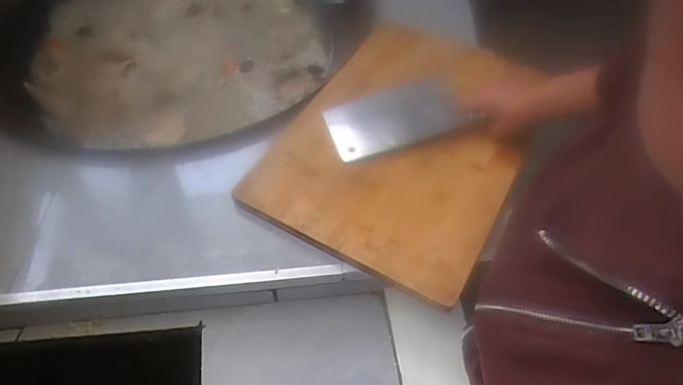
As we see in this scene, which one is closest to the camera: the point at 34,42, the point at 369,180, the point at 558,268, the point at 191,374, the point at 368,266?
the point at 558,268

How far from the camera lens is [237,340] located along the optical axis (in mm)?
613

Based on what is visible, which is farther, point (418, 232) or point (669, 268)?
point (418, 232)

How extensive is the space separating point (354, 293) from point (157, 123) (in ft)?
2.361

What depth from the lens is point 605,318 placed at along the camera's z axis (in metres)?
0.257

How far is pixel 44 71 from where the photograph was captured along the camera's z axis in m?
1.027

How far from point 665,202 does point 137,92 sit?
40.88 inches

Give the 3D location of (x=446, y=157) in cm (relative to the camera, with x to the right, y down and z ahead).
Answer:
(14.7, -4.9, 68.7)

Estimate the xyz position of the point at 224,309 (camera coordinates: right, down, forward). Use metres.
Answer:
(-0.153, 0.153, 0.642)

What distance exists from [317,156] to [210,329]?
27.2 centimetres

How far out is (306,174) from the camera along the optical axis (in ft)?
2.238

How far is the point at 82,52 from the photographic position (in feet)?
3.620

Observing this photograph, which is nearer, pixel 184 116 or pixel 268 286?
pixel 268 286

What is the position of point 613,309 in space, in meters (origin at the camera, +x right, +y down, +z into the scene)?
(0.142, 0.061, 0.256)

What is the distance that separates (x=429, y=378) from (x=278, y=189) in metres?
0.304

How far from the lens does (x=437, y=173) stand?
0.670m

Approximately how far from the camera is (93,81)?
104.5 cm

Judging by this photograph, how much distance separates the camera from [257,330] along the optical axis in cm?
62.4

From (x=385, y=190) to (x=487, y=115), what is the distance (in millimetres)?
199

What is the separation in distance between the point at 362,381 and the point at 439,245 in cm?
18.8

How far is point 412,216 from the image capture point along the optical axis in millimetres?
626

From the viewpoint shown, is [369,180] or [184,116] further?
[184,116]

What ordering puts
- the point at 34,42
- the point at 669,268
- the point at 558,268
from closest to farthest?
1. the point at 669,268
2. the point at 558,268
3. the point at 34,42
